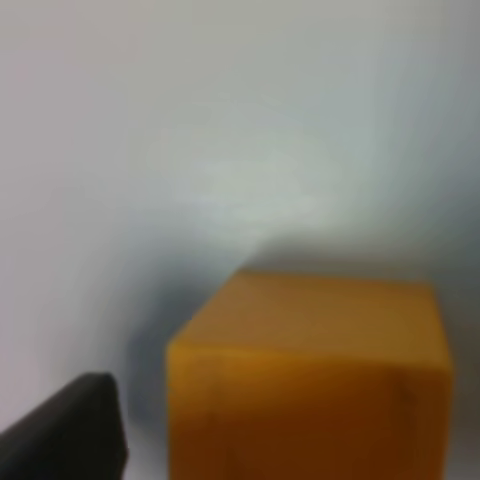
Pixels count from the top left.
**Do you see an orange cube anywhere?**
yes

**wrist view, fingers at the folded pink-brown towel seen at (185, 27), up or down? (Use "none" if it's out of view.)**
none

